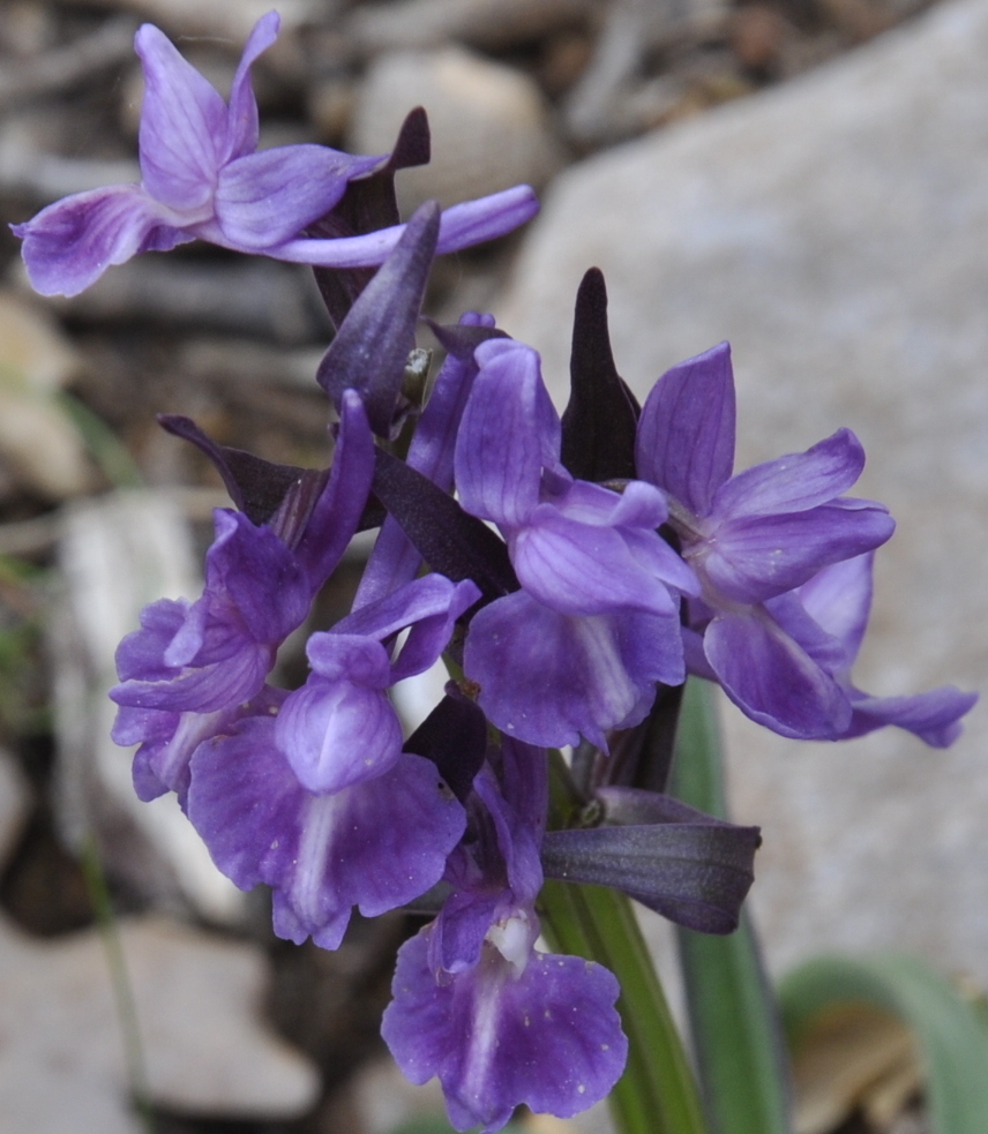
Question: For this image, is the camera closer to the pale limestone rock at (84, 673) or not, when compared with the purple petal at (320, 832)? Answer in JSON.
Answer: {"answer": false}

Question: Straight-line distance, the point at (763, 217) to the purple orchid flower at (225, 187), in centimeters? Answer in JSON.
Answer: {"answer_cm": 13.8}

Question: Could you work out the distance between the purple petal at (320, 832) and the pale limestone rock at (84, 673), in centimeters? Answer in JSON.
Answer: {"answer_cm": 12.9}

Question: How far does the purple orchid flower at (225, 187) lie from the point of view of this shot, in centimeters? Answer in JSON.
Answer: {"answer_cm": 11.0}

